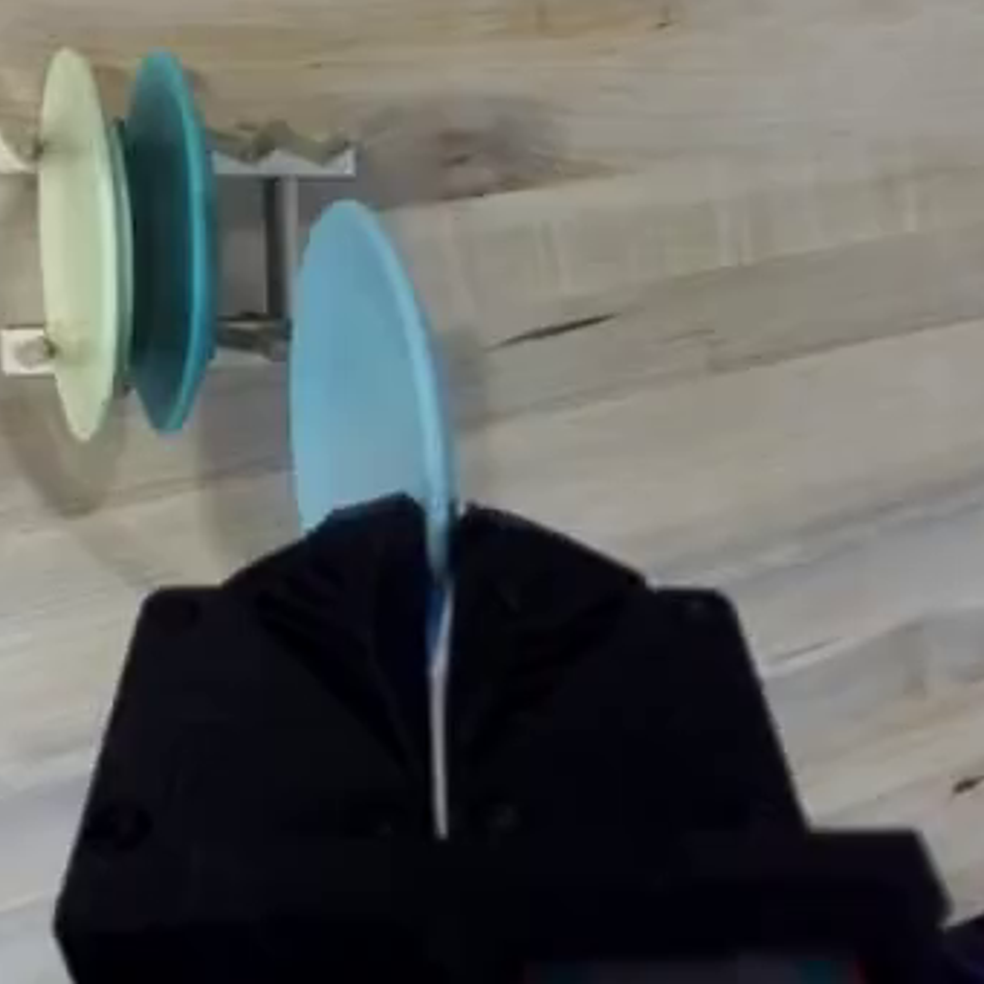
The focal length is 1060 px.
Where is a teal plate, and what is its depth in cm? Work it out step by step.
Position in the image: (175, 235)
Edge pixels: (164, 53), (177, 429)
Size in the image = √((177 - 164)² + (429 - 53)²) = 376 px
True size ≈ 10.5 cm
Distance from the camera = focal length × true size / size in the image = 1060 × 10.5 / 376 = 29.6 cm
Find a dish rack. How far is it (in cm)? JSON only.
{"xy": [264, 235], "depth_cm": 39.5}
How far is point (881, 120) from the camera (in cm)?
46.7
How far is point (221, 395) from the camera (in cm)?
39.9
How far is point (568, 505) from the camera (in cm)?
44.9
